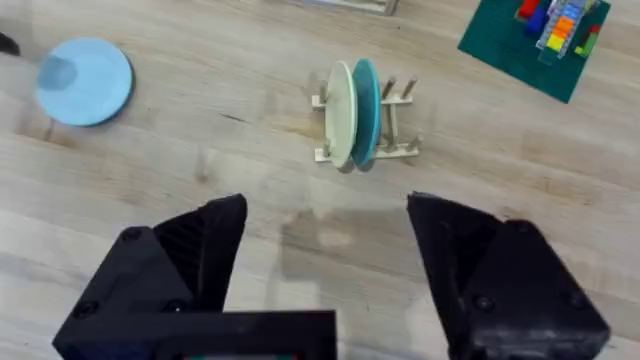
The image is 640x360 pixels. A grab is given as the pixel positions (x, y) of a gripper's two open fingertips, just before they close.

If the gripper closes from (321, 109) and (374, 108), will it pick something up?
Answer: Yes

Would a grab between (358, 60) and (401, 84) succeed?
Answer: No

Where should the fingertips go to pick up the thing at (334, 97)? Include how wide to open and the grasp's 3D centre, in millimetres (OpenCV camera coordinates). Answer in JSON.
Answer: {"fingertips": [[321, 121], [375, 110]], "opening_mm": 56, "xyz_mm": [25, -60, 375]}

